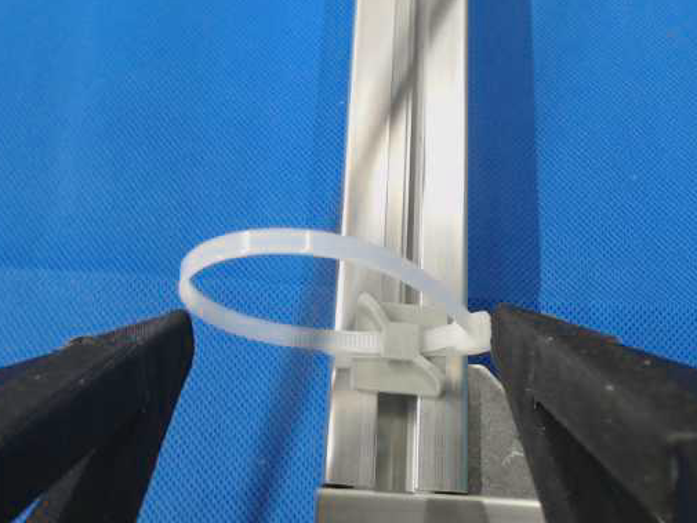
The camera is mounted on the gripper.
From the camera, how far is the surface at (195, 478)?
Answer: 205 mm
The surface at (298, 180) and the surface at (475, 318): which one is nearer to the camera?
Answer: the surface at (475, 318)
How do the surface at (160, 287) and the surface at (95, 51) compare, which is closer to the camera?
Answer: the surface at (160, 287)
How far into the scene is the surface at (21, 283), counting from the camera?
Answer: 228 mm
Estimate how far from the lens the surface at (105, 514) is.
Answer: 120 mm
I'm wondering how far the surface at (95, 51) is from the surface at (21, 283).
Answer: 75 mm
